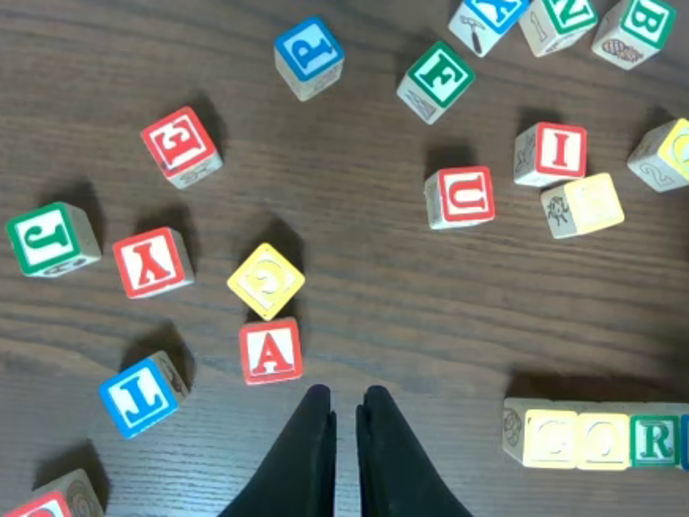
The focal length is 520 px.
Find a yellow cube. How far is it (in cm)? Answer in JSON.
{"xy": [267, 280], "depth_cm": 26.7}
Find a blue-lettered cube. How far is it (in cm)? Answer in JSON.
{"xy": [305, 49], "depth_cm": 28.1}
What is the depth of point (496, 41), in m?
0.308
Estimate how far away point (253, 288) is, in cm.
26.6
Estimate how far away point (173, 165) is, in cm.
26.9
